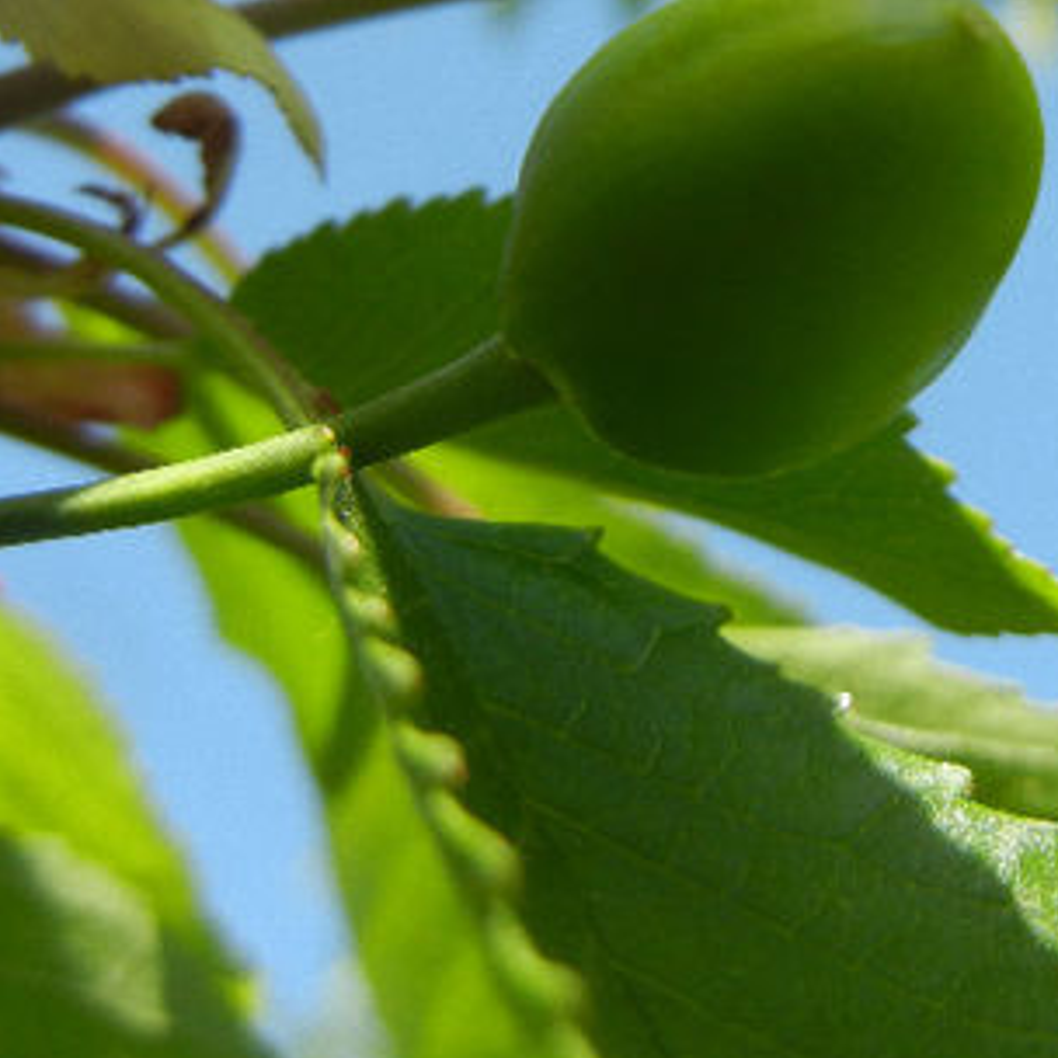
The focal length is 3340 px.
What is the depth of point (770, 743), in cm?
8.1
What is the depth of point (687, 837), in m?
0.080
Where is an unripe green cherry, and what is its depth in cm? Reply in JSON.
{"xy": [774, 210], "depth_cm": 7.8}
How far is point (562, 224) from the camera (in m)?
0.079
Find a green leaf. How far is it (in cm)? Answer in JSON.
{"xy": [777, 861], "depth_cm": 8.0}
